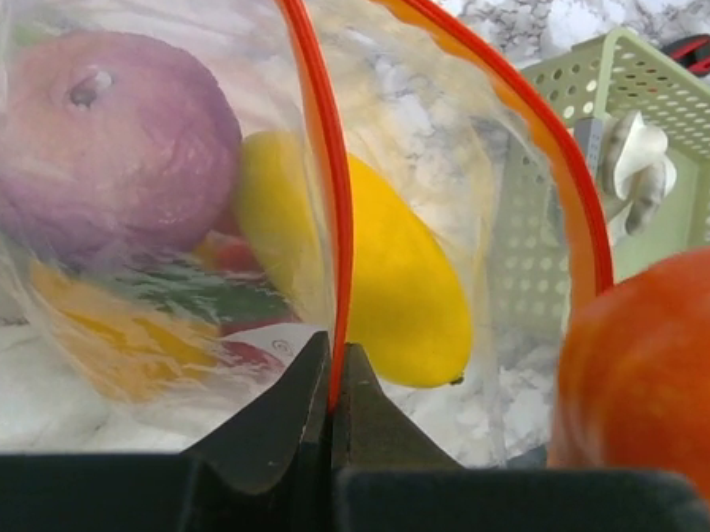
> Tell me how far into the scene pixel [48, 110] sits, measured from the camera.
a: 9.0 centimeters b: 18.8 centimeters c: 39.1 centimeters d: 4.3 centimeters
b: 18.8 centimeters
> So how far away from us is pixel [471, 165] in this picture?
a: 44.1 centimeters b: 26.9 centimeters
a: 44.1 centimeters
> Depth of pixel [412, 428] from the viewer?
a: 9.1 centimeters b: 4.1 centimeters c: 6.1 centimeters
a: 9.1 centimeters
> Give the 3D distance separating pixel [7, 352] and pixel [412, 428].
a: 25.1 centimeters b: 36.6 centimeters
a: 25.1 centimeters
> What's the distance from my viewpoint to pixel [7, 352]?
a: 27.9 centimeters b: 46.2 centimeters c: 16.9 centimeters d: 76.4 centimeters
a: 27.9 centimeters
